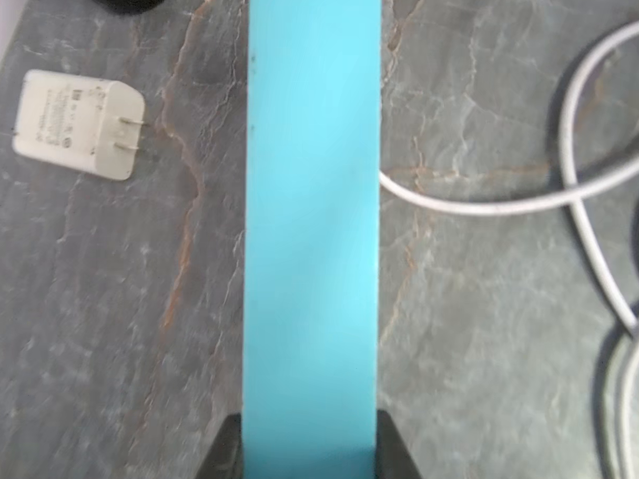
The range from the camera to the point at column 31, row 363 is 21 centimetres.
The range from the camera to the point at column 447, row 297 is 15 centimetres.
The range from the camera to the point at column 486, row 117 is 15 centimetres.
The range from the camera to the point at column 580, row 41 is 15 centimetres.
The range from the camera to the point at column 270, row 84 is 7 centimetres.
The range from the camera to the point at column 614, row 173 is 14 centimetres.
